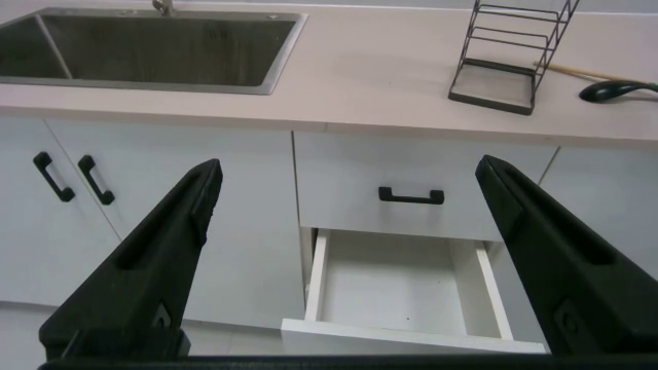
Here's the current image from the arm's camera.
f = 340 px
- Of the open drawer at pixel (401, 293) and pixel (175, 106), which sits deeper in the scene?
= open drawer at pixel (401, 293)
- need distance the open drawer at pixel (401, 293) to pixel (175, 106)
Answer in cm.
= 56.0
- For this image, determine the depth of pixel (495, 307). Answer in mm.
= 562
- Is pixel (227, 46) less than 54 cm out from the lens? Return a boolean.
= False
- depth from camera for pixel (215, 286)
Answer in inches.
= 31.1
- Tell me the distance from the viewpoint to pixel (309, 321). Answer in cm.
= 50.2
